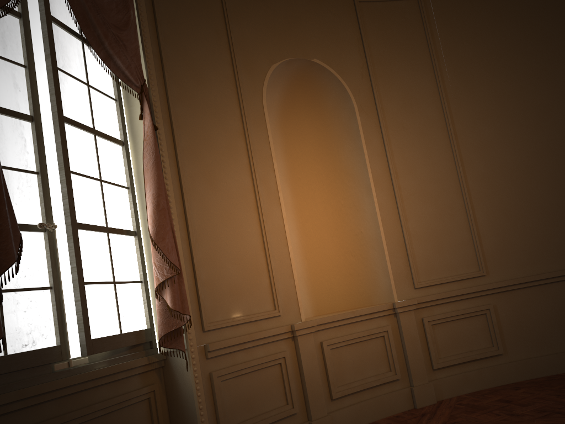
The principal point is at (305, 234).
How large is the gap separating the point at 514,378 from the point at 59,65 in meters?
4.24

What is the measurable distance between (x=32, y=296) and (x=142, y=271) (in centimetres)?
77

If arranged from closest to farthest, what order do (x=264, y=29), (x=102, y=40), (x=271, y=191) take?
(x=102, y=40), (x=271, y=191), (x=264, y=29)

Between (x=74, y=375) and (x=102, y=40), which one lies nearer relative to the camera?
(x=74, y=375)

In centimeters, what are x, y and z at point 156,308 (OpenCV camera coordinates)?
(-91, 45, 302)

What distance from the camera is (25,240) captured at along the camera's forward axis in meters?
2.51

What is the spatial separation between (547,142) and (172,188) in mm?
3481

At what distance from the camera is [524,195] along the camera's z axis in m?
4.57

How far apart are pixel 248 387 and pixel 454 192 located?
259cm

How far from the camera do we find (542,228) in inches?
178

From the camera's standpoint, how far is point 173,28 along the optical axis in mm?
3573

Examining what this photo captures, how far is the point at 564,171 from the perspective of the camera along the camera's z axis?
455 cm

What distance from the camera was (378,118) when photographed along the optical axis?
453cm

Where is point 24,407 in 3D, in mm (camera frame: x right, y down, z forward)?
(-1329, 818, 2314)

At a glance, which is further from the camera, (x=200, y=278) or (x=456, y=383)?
(x=456, y=383)

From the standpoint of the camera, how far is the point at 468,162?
4620mm

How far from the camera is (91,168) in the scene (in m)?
2.92

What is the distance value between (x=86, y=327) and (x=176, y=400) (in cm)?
86

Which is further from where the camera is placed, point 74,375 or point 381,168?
point 381,168

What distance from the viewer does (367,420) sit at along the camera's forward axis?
3884mm

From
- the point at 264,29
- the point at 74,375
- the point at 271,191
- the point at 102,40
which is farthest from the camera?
the point at 264,29

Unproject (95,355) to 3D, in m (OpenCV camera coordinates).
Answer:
(-1.17, 0.67, 2.73)

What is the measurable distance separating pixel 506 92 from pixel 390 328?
2540 millimetres
